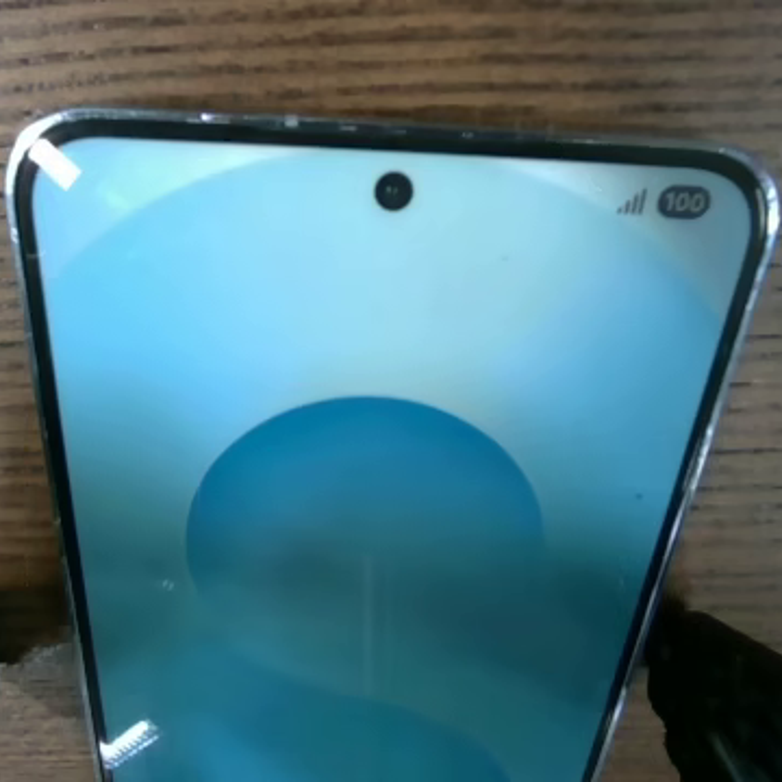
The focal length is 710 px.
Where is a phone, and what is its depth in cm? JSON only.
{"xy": [387, 326], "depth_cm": 7.3}
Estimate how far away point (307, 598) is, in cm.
8.7
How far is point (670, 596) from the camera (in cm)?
9.8
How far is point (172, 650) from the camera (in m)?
0.091
